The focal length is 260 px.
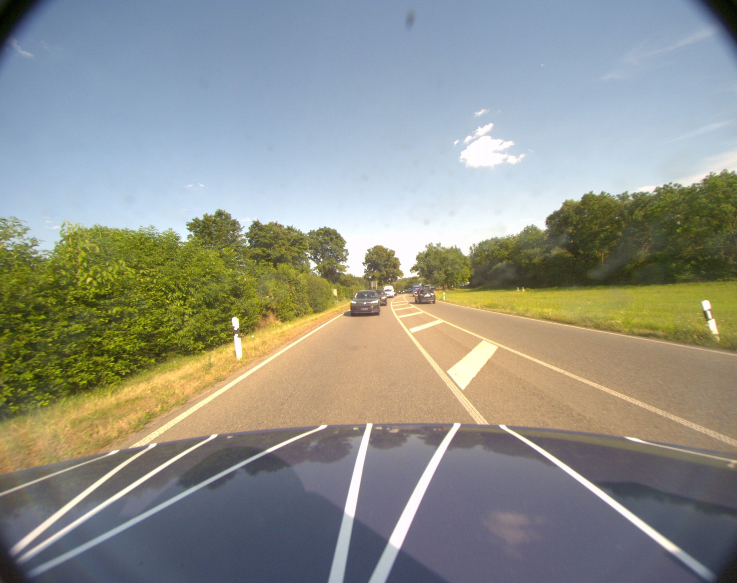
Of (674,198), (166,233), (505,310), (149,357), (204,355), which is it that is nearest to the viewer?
(149,357)

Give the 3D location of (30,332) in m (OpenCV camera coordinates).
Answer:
(-5.34, 0.59, 4.07)

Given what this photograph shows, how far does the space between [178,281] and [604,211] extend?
6243 cm

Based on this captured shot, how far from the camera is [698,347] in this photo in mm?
5965

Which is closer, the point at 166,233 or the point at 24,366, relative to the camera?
the point at 24,366

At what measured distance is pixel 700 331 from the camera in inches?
255

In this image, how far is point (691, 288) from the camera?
86.4 feet

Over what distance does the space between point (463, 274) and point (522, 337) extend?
7616 cm

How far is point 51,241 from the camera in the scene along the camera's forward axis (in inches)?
183

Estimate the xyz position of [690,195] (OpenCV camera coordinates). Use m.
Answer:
(37.98, -11.63, 30.67)

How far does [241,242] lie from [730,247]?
68.2 metres

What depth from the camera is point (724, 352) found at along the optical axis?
560cm

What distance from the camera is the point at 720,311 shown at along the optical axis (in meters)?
11.1

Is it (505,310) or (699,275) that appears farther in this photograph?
(699,275)

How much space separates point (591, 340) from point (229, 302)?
35.6 ft

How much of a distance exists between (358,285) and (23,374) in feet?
166

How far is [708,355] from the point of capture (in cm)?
552

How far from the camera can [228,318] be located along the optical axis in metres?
8.37

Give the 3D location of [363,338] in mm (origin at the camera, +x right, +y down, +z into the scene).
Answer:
(-213, 1546, 9072)

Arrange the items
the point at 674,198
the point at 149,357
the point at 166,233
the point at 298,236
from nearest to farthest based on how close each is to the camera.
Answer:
the point at 149,357 → the point at 166,233 → the point at 674,198 → the point at 298,236

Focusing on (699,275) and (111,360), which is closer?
(111,360)

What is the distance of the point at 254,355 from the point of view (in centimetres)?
682

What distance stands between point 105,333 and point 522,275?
79.2m
